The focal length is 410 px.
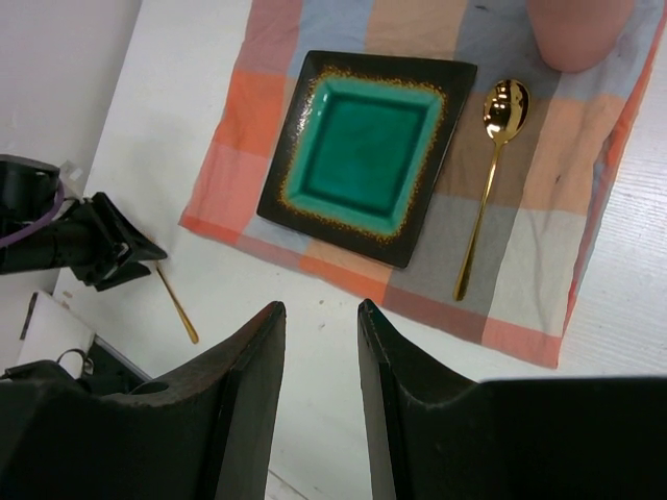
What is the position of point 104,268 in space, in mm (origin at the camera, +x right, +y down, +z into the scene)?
(-285, 19, 505)

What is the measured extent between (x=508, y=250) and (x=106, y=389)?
550 millimetres

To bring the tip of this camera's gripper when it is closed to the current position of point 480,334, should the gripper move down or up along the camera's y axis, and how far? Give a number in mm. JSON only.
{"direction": "down", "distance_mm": 55}

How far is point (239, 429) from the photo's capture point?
0.078 m

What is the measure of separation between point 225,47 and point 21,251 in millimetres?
375

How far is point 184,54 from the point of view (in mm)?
626

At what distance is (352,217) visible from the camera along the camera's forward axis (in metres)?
0.443

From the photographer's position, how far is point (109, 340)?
25.32 inches

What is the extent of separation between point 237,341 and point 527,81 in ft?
1.245

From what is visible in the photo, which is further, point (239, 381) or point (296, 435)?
point (296, 435)

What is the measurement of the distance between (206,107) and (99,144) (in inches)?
10.30

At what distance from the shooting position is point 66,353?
27.21 inches

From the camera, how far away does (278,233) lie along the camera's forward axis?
487 mm

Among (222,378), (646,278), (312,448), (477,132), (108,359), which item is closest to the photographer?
(222,378)

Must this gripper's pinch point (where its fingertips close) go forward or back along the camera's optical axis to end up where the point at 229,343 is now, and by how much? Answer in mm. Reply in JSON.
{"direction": "back", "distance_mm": 47}

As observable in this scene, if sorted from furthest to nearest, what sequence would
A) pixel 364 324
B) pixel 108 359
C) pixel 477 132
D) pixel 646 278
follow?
1. pixel 108 359
2. pixel 477 132
3. pixel 646 278
4. pixel 364 324

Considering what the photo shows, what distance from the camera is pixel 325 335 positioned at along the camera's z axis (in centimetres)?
45.9

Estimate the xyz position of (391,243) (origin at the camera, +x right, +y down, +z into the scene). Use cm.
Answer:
(5.6, -1.0, 41.2)

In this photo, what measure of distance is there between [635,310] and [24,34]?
0.850m

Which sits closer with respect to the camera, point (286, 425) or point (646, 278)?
point (646, 278)

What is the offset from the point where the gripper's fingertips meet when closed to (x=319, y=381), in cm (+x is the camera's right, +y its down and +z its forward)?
(-1.3, 12.3, 30.7)

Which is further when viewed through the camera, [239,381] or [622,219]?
[622,219]

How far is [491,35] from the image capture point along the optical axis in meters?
0.389

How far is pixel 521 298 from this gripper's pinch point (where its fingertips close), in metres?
0.265

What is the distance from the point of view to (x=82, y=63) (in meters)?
0.686

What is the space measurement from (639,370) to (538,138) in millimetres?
207

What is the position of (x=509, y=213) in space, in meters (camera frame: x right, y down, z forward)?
(0.157, -0.036, 0.371)
